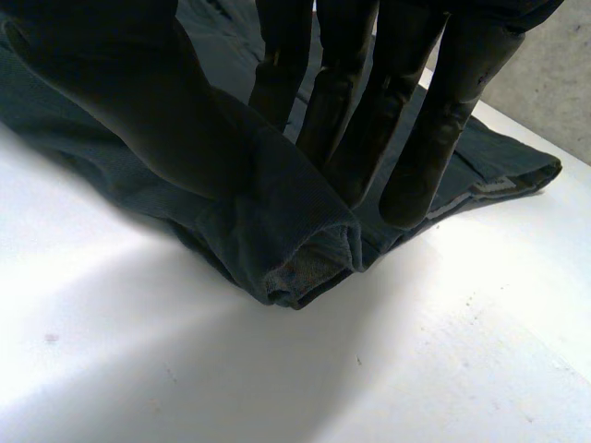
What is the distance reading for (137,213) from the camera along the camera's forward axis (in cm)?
14.7

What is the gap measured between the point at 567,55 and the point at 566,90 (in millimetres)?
53

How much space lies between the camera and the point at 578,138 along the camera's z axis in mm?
578

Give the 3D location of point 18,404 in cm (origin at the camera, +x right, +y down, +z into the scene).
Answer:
(-7.0, 4.8, 9.2)

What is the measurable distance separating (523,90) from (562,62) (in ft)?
0.21

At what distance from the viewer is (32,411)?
0.302 ft

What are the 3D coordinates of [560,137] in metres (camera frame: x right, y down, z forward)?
(0.441, -0.133, 0.593)

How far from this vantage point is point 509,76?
0.62 metres

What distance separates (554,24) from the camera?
56.6cm

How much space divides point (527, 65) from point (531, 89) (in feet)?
0.14

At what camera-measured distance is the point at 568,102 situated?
57.6 cm

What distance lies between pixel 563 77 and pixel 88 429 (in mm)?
737

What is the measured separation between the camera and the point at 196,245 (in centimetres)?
14.3

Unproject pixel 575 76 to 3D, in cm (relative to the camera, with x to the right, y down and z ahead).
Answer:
(44.3, -22.3, 56.3)

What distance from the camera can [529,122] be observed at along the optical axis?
617mm

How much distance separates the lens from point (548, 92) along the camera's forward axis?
59.0 cm
